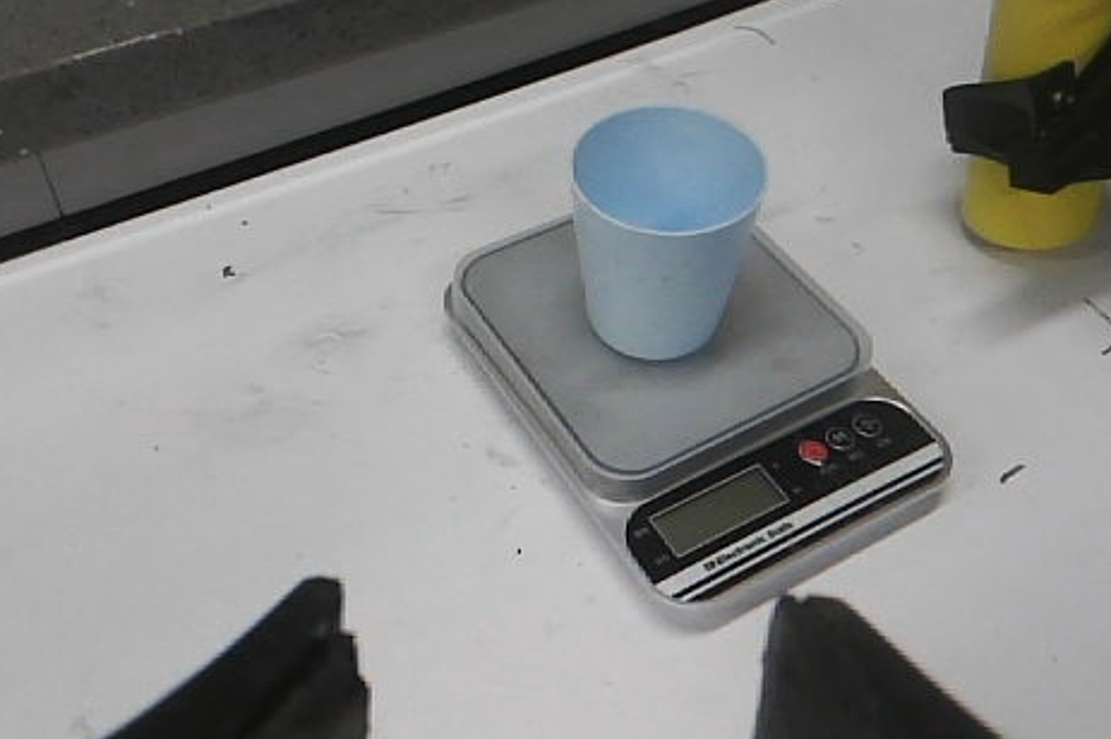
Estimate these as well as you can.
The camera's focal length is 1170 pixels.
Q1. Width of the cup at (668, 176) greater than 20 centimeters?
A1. nope

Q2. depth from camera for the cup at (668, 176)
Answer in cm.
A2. Depth: 48.2 centimeters.

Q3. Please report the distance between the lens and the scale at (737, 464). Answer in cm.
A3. 47.6 centimeters, roughly.

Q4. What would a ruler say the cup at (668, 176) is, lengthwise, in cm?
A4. About 10.1 centimeters.

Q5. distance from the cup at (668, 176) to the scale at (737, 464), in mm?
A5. approx 121 millimeters

